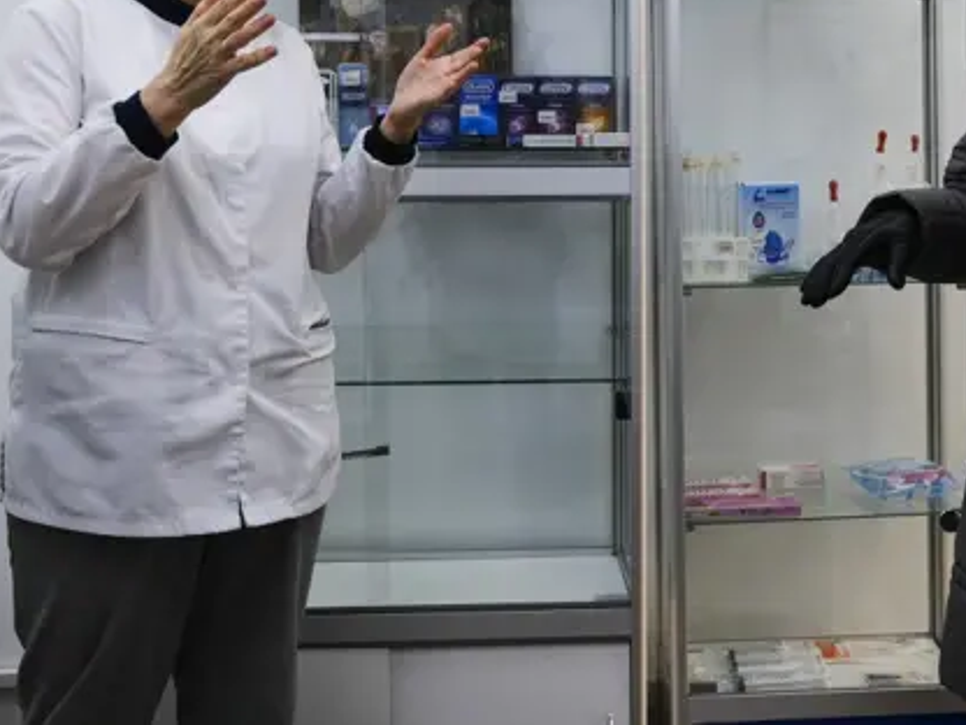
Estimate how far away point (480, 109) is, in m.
2.443
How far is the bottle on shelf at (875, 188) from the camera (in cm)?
261.7
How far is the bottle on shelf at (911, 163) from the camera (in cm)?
258.2
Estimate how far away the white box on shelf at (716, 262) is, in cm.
237.3
